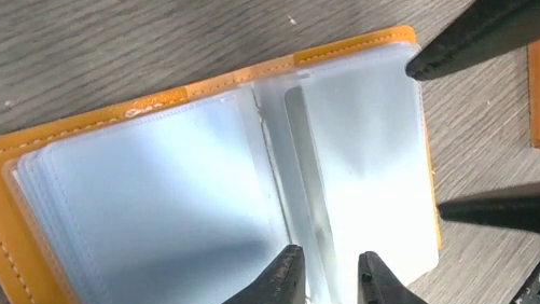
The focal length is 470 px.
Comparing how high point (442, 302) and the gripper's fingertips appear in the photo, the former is lower.
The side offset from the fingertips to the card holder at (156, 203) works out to 4.6 cm left.
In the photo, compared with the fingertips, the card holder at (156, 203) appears higher.
